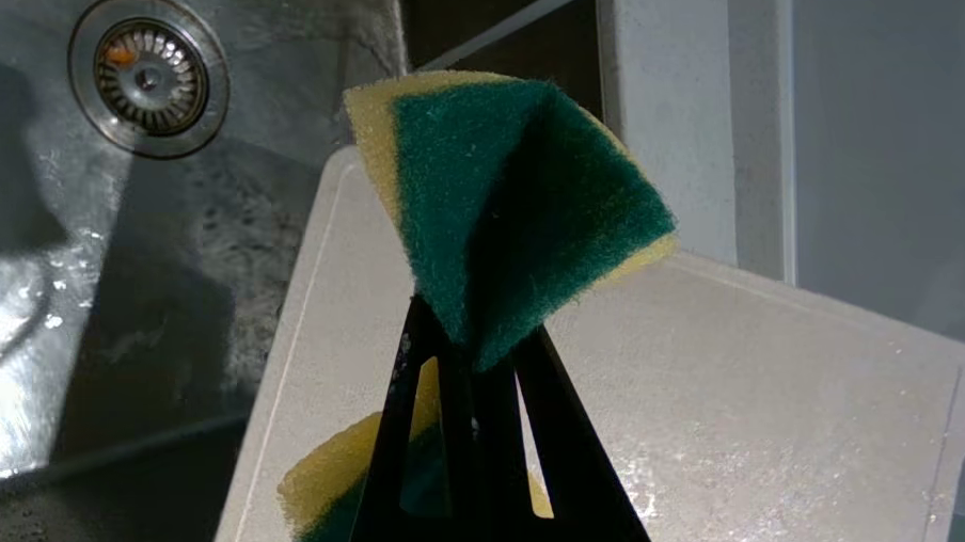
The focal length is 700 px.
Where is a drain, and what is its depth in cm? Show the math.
Location: (148, 65)
Opposite edges: (70, 75), (226, 75)
Size in pixels = 226 - 70 = 156 px
Real size ~ 11.6 cm
Depth = focal length * real size / size in pixels = 700 * 11.6 / 156 = 52.1 cm
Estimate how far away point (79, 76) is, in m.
0.490
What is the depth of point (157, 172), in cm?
52.9
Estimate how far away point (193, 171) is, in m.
0.547
